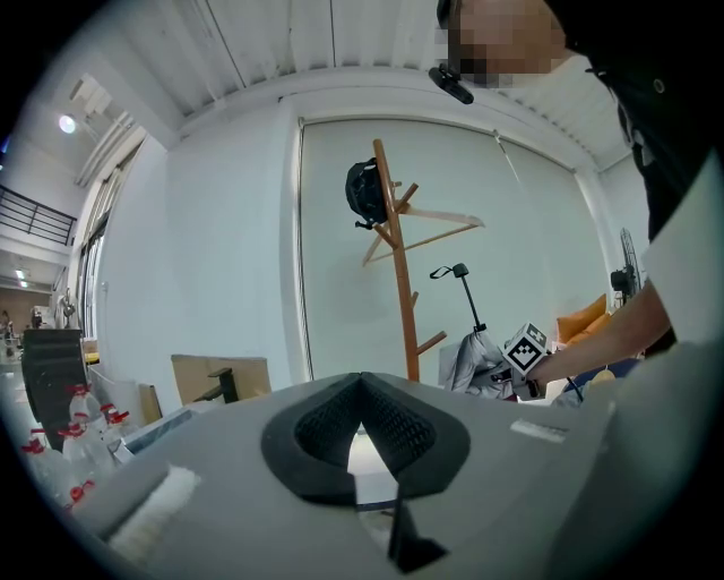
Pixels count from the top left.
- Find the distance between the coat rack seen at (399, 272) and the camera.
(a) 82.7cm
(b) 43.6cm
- b
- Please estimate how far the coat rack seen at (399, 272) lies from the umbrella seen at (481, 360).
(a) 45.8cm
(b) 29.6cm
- b
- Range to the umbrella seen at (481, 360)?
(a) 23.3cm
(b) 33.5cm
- b
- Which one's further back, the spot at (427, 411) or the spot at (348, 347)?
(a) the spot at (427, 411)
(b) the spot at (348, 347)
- b
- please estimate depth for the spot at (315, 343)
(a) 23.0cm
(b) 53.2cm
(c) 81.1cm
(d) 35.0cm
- c
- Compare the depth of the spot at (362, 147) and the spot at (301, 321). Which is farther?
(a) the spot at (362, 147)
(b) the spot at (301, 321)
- a
